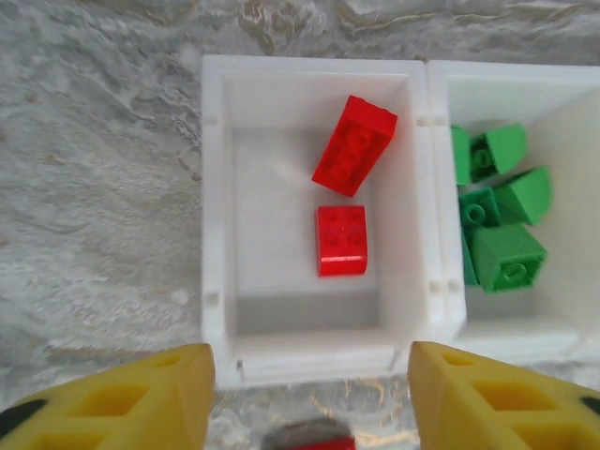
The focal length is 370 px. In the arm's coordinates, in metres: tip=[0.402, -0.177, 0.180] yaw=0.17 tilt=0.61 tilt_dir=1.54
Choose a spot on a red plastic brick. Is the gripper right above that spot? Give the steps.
Red plastic brick: pixel (363, 133)
Spot straight below the gripper: (277, 312)
Gap right in the picture ≈ 0.045 m
Gap up in the picture ≈ 0.105 m
Picture right, in the arm's axes = (cos(yaw), sin(yaw)) = (cos(0.17), sin(0.17)) = (0.986, 0.169)
Picture up, in the arm's axes = (-sin(yaw), cos(yaw)) = (-0.169, 0.986)
Move = gap right × picture right + gap up × picture up = 0.045 × (0.986, 0.169) + 0.105 × (-0.169, 0.986) = (0.027, 0.111) m
New position = tip + move = (0.402, -0.177) + (0.027, 0.111) = (0.429, -0.066) m
Distance to move = √(0.027² + 0.111²) = 0.114 m
Lined up (within 0.02 m)? 0.114 ≥ 0.02, so no
